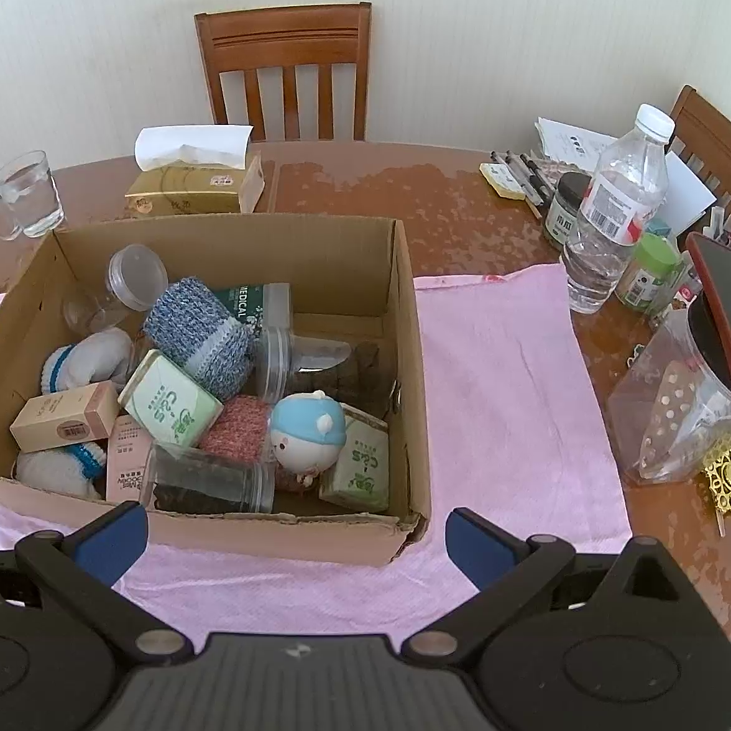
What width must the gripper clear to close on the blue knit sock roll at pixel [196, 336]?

Approx. 51 millimetres.

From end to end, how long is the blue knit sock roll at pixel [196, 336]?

Approx. 81 millimetres.

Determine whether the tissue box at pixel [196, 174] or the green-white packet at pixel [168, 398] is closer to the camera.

The green-white packet.

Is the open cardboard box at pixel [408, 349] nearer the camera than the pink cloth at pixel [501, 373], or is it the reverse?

The open cardboard box.

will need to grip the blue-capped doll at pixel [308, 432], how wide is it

Approx. 47 millimetres.

